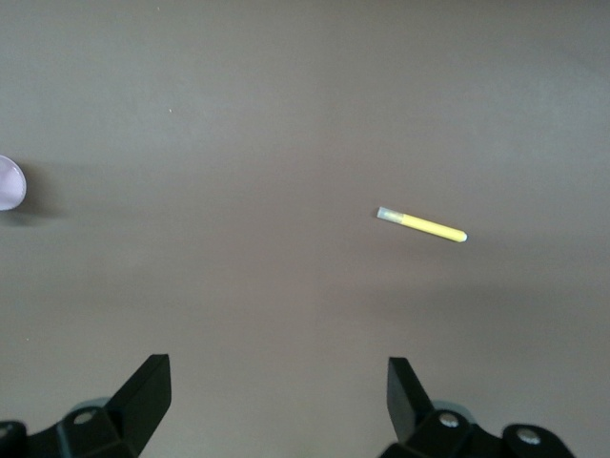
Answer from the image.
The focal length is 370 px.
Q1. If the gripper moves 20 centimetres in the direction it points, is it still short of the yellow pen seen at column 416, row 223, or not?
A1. Yes

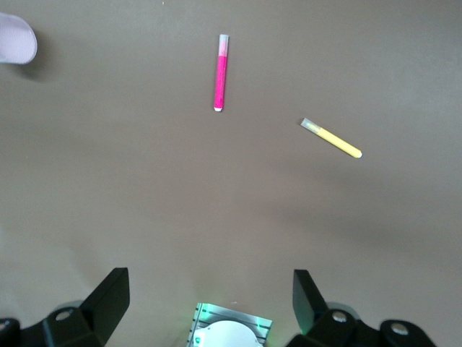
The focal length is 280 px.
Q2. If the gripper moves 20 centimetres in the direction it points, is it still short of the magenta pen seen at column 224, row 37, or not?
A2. Yes

